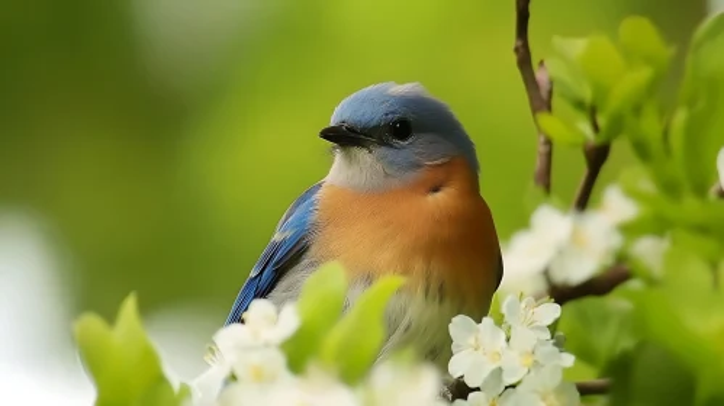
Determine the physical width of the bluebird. 0.074 metres
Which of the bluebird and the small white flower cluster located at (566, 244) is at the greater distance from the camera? the bluebird
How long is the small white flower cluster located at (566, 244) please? 0.045 metres
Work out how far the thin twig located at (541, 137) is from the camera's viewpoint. 0.487 metres
